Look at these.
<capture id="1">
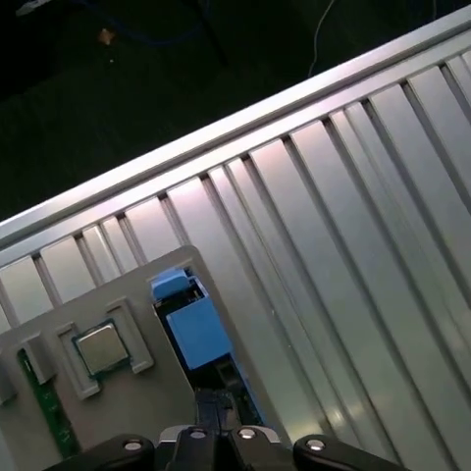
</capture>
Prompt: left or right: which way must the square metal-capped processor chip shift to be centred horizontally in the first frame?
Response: right

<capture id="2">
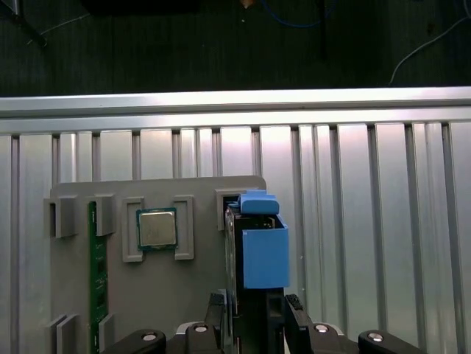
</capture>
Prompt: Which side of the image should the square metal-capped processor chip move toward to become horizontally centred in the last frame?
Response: right

